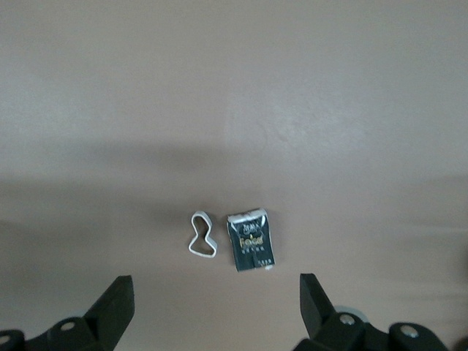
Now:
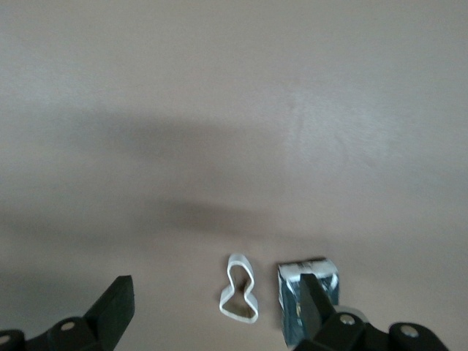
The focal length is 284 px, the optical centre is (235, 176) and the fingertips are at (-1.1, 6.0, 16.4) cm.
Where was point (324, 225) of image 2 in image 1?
[255, 184]
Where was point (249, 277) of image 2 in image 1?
[207, 224]
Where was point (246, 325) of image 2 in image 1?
[208, 259]
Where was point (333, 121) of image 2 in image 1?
[254, 112]
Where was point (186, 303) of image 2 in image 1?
[166, 249]
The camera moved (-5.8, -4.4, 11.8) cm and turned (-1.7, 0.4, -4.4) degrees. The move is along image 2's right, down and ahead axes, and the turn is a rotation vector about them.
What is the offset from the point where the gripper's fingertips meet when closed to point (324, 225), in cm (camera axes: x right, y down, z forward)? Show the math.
In image 1: (255, 184)
Lens distortion: small
With the camera's turn undone = (255, 184) rotated by (1.7, -0.4, 4.4) degrees = (253, 177)
Parallax in x = 253 − 324 = -71 px
Pixels from centre = 253 − 235 = 18 px
Depth = (focal length × move right − pixels from centre × move ahead) ÷ parallax = (284 × (-5.8) − 18 × 11.8) ÷ (-71) = (-1647.2 − 212.4) ÷ (-71) = -1859.6 ÷ (-71) = 26.2 cm
Right of the camera = (x − centre x) × depth ÷ focal length = (324 − 235) × 26.2 ÷ 284 = 8.2 cm
Down from the camera = (y − centre y) × depth ÷ focal length = (225 − 176) × 26.2 ÷ 284 = 4.5 cm
Offset = (right, down, depth) − fingertips = (8.2, 4.5, 26.2) − (-1.1, 6.0, 16.4) = (9.3, -1.5, 9.8) cm
Is that point where the fingertips would close? no
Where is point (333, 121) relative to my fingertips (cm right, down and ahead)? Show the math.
In image 1: (254, 112)
Lens distortion: small
With the camera's turn undone = (254, 112) rotated by (1.7, -0.4, 4.4) degrees = (257, 105)
Parallax in x = 257 − 333 = -76 px
Pixels from centre = 257 − 235 = 22 px
Depth = (focal length × move right − pixels from centre × move ahead) ÷ parallax = (284 × (-5.8) − 22 × 11.8) ÷ (-76) = (-1647.2 − 259.6) ÷ (-76) = -1906.8 ÷ (-76) = 25.1 cm
Right of the camera ≈ 8.6 cm
Down from the camera ≈ -5.0 cm
Offset = (right, down, depth) − fingertips = (8.6, -5.0, 25.1) − (-1.1, 6.0, 16.4) = (9.7, -11.0, 8.7) cm
Is that point where the fingertips would close? no
